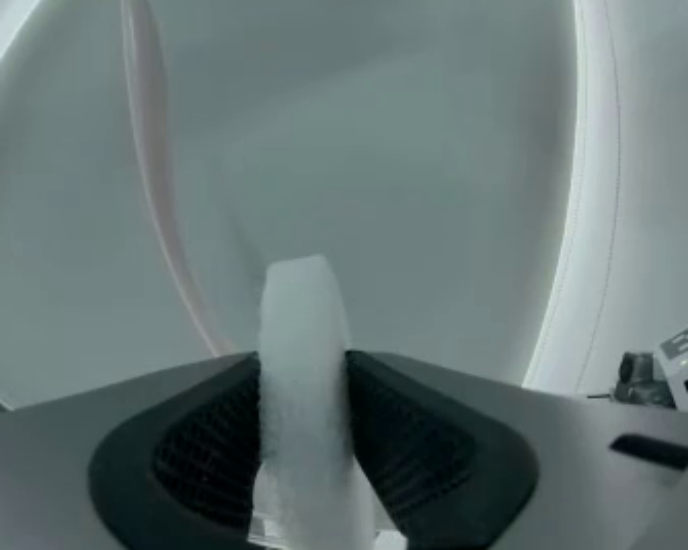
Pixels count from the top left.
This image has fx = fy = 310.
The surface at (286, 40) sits 28.1 cm from the camera.
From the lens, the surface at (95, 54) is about 23.0 cm away.
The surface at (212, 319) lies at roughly 28.6 cm from the camera.
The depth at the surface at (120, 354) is 27.9 cm.
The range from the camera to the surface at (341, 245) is 31.8 cm.
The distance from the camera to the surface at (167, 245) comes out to 27.4 cm.
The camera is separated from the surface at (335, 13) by 29.1 cm.
